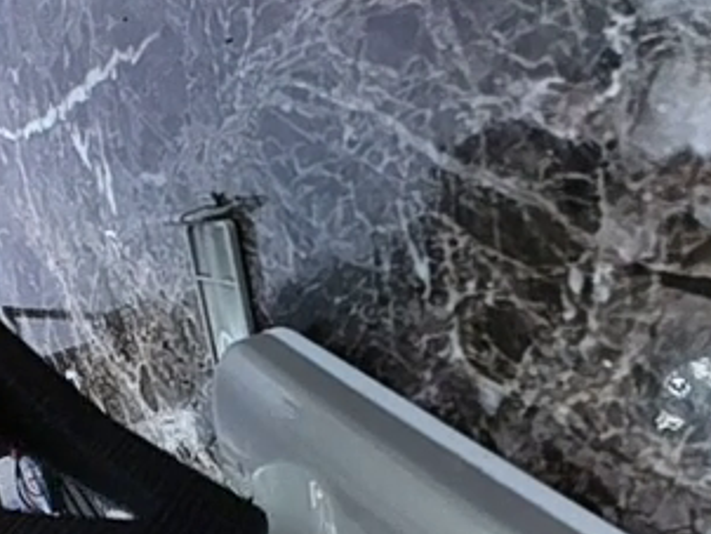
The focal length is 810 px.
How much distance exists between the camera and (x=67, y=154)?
272 millimetres

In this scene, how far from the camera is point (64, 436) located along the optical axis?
11.4 centimetres

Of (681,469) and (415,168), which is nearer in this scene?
(681,469)

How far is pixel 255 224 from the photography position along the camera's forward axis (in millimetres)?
160

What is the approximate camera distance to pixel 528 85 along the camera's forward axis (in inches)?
3.64

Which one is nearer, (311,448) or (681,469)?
(681,469)

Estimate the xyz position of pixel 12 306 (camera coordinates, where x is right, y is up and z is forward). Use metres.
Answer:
(-0.209, -0.020, 0.462)

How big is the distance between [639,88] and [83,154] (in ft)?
0.689

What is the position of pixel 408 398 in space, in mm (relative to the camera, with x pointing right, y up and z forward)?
(9, -21, 129)

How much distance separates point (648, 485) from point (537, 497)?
0.014 meters

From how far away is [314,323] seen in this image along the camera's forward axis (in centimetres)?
14.8

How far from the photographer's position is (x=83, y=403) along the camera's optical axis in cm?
12.0

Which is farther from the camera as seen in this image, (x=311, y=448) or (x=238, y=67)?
(x=238, y=67)

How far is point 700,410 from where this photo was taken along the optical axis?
8.1cm

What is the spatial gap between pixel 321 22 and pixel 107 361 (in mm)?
200

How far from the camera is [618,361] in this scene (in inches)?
3.56

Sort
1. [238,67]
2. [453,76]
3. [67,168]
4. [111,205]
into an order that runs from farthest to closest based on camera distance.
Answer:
[67,168], [111,205], [238,67], [453,76]

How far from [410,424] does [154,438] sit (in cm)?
17.2

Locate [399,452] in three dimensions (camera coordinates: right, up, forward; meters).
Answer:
(0.006, -0.025, 0.108)

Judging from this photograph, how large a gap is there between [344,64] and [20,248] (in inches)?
12.85

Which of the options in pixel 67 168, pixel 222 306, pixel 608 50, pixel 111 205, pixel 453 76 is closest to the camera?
pixel 608 50

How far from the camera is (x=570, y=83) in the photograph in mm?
87

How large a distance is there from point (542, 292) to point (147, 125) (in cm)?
13.1
